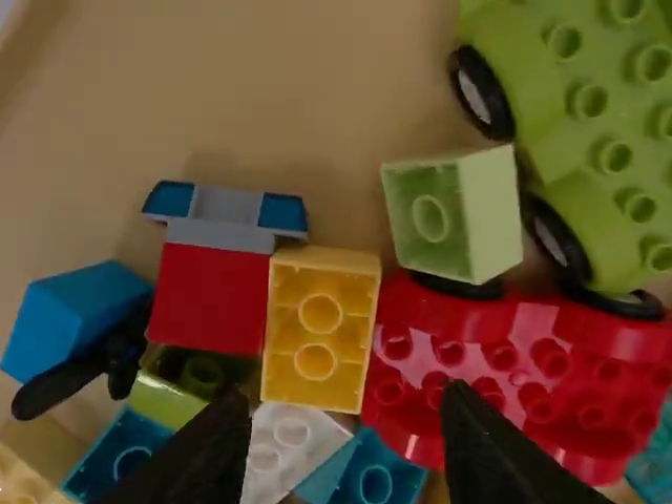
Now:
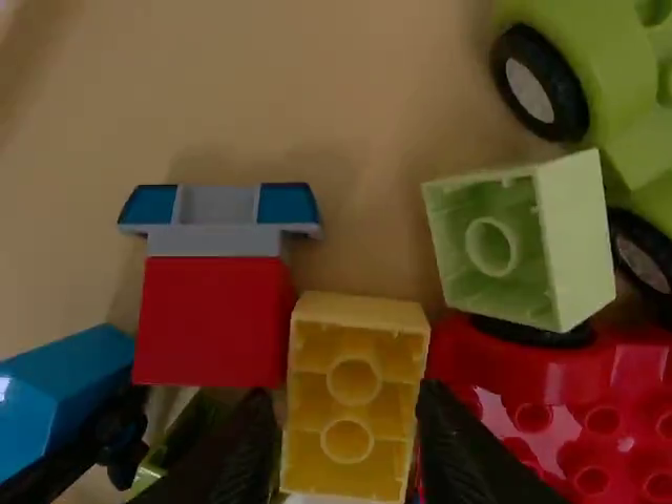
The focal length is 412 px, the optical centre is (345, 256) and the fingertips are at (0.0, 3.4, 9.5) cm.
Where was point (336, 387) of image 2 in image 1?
[306, 318]
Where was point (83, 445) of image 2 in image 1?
[93, 357]
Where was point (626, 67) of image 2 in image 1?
[540, 87]
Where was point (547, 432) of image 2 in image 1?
[462, 365]
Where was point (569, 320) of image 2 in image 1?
[482, 277]
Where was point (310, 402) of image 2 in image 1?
[285, 332]
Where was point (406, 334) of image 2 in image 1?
[362, 276]
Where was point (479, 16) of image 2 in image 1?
[443, 28]
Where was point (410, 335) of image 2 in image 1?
[365, 277]
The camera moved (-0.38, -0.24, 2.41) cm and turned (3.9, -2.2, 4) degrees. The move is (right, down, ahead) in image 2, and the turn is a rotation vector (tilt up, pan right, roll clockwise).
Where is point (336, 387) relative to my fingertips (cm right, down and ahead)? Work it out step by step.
Same point in image 1: (306, 318)
Lens distortion: small
With the camera's turn undone = (306, 318) rotated by (-3.9, 2.2, -4) degrees = (327, 349)
Parallax in y = 349 - 387 = -38 px
Pixels from centre = 349 - 256 = 93 px
Depth = (focal length · move down - pixels from centre · move ahead) / parallax = (412 · (-0.24) - 93 · 2.41) / (-38) = (-98.88 - 224.13) / (-38) = -323.01 / (-38) = 8.5 cm
Right of the camera = (x - centre x) · depth / focal length = (336 - 345) · 8.5 / 412 = -0.2 cm
Down from the camera = (y - centre y) · depth / focal length = (387 - 256) · 8.5 / 412 = 2.7 cm
Offset = (right, down, depth) - fingertips = (-0.2, 2.7, 8.5) - (0.0, 3.4, 9.5) = (-0.2, -0.7, -1.0) cm
Between the fingers? maybe
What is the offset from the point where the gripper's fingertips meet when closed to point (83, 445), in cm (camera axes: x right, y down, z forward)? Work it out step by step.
Same point in image 1: (93, 357)
Lens distortion: small
With the camera's turn undone = (93, 357) rotated by (-3.9, 2.2, -4) degrees = (118, 402)
Parallax in y = 402 - 445 = -43 px
Pixels from centre = 402 - 256 = 146 px
Depth = (focal length · move down - pixels from centre · move ahead) / parallax = (412 · (-0.24) - 146 · 2.41) / (-43) = (-98.88 - 351.86) / (-43) = -450.74 / (-43) = 10.5 cm
Right of the camera = (x - centre x) · depth / focal length = (83 - 345) · 10.5 / 412 = -6.7 cm
Down from the camera = (y - centre y) · depth / focal length = (445 - 256) · 10.5 / 412 = 4.8 cm
Offset = (right, down, depth) - fingertips = (-6.7, 4.8, 10.5) - (0.0, 3.4, 9.5) = (-6.7, 1.4, 1.0) cm
Between the fingers? no
